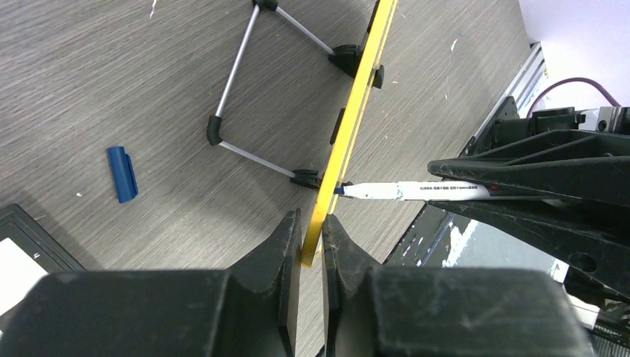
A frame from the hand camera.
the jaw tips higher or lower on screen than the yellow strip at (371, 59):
lower
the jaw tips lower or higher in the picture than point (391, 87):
lower
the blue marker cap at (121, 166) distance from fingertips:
16.9cm
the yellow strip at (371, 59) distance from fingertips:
7.9cm
